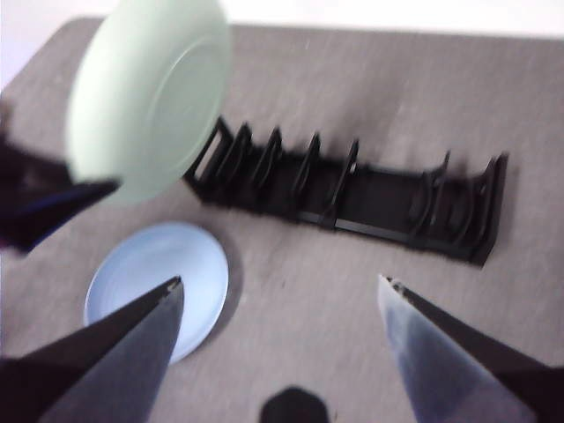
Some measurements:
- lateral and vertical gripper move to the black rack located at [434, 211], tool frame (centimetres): right by 17.9 and down by 10.6
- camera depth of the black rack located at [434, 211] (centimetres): 49.0
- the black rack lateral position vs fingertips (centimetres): right by 17.9
